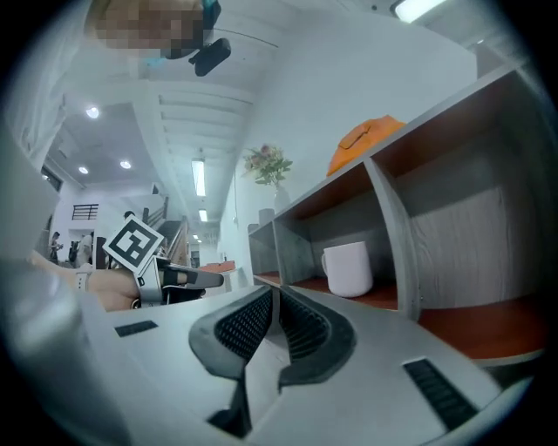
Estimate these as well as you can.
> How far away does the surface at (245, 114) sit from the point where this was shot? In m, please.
1.45m
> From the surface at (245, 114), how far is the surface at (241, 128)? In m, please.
0.21m
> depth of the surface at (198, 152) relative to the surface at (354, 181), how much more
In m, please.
1.72m
